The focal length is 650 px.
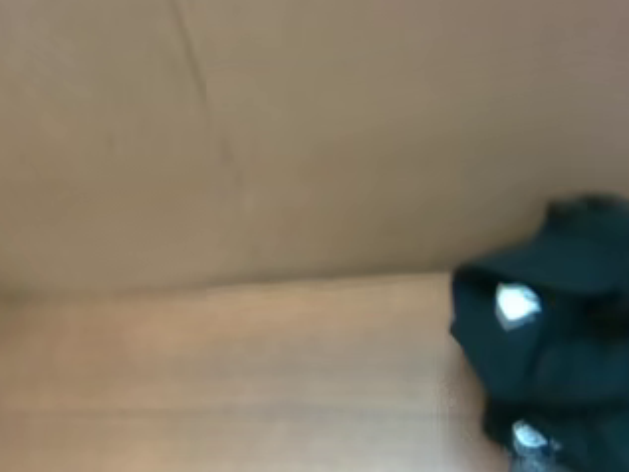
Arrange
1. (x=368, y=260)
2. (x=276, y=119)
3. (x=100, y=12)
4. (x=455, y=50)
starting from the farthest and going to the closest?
(x=368, y=260)
(x=276, y=119)
(x=455, y=50)
(x=100, y=12)

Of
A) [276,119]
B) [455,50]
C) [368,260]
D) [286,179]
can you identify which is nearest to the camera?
[455,50]

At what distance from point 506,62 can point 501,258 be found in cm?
15.7

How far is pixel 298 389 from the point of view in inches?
26.86

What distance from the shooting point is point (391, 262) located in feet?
2.472

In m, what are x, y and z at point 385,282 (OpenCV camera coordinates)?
(0.078, 0.054, 0.761)

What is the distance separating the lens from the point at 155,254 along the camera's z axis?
0.731 meters

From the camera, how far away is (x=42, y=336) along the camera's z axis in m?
0.765

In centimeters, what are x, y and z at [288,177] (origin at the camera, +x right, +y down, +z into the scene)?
(-2.7, -5.7, 63.8)

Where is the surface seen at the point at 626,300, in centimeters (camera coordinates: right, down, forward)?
(21.1, 4.5, 48.5)

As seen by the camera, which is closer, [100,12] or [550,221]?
[100,12]

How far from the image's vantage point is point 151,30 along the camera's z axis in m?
0.495

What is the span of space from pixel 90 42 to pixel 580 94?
1.315ft

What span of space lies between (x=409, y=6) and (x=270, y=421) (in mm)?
411

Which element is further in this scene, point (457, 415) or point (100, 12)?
point (457, 415)

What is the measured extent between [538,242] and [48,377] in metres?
0.546

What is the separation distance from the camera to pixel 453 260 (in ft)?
2.463

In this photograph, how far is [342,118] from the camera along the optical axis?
581mm

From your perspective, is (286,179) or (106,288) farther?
(106,288)

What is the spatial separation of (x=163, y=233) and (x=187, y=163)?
117mm

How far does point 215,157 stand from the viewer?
61.1 cm

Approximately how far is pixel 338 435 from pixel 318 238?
20.7 centimetres

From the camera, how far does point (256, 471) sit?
24.76 inches
